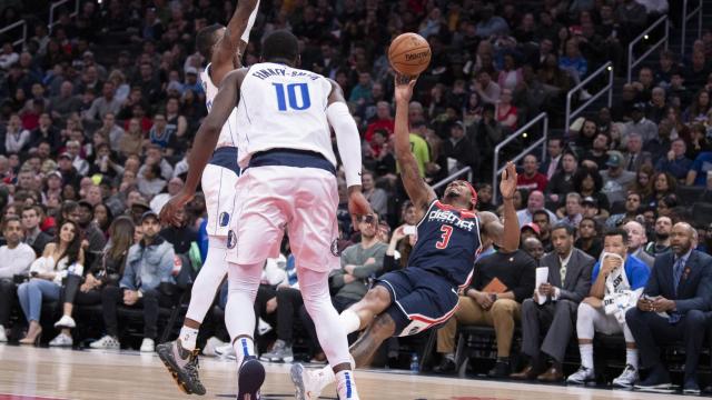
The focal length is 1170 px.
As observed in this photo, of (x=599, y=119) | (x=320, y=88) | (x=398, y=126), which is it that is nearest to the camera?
(x=320, y=88)

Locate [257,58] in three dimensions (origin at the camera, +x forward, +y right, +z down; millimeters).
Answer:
(19766, -1662, -2395)

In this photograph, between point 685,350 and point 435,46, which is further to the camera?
point 435,46

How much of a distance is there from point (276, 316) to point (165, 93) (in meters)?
8.69

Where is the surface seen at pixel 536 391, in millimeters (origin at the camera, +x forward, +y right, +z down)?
(9055, 1398, 1484)

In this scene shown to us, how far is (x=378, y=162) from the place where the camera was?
15781 mm

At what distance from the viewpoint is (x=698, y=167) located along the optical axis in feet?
45.5

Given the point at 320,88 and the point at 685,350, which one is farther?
the point at 685,350

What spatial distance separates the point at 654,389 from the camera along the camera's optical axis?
400 inches

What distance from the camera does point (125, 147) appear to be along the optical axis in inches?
727

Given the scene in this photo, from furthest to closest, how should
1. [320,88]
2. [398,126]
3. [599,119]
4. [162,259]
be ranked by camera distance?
1. [599,119]
2. [162,259]
3. [398,126]
4. [320,88]

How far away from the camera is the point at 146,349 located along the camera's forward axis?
1227cm

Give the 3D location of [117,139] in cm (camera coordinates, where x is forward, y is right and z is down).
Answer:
(1883, -384, -98)

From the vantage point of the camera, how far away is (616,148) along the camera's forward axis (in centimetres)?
1492

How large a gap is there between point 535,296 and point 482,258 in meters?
0.90

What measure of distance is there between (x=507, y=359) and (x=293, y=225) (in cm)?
569

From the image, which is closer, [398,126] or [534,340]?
[398,126]

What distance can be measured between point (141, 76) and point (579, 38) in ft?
25.6

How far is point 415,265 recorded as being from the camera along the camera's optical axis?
7.70 m

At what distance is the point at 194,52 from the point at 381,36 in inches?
144

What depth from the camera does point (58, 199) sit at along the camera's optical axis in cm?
1642

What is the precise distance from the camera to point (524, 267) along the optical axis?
11.4 meters

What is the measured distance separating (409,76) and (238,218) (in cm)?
221
